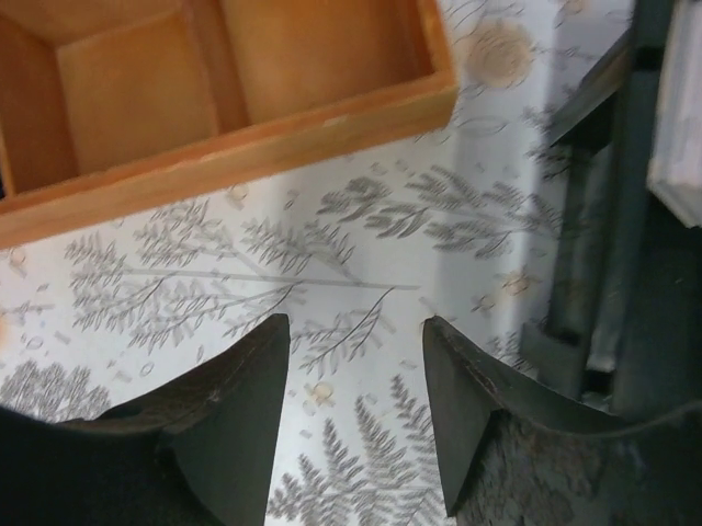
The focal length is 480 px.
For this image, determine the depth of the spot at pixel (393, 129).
7.7 inches
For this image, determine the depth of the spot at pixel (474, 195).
8.2 inches
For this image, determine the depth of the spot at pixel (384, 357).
8.3 inches
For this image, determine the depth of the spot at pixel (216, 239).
8.7 inches
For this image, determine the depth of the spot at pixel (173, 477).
2.3 inches
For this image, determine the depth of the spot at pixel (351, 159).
8.4 inches
